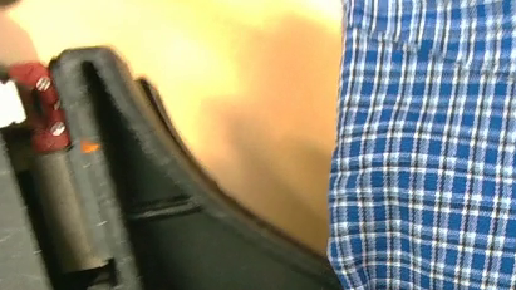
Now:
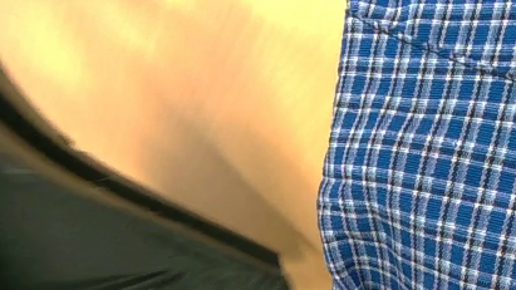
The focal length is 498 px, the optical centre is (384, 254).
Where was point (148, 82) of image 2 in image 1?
hidden
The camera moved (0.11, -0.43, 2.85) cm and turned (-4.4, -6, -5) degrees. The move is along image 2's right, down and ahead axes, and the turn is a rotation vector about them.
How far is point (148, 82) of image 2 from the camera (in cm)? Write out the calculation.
Same point in image 1: hidden, so can't triangulate
Estimated depth ~ 21.4 cm
